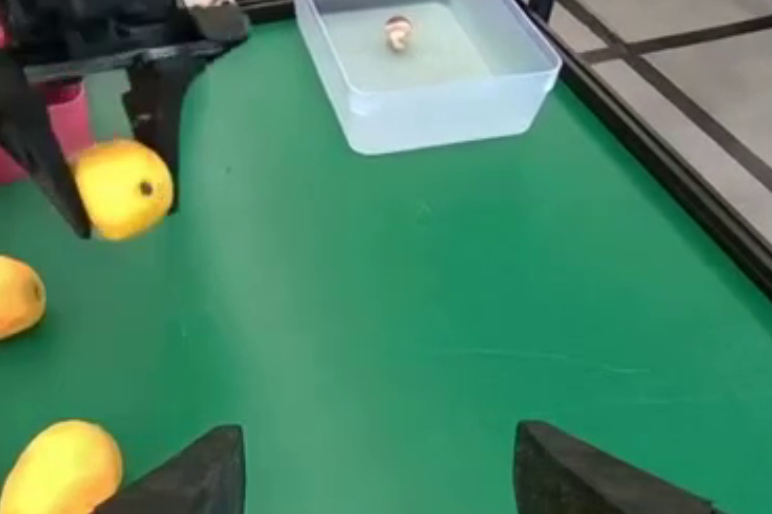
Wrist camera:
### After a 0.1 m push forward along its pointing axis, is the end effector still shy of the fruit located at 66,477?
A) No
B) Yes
B)

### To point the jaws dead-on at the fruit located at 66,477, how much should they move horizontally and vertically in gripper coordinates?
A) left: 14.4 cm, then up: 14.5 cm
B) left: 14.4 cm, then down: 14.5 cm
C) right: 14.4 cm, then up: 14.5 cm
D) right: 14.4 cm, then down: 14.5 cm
B)

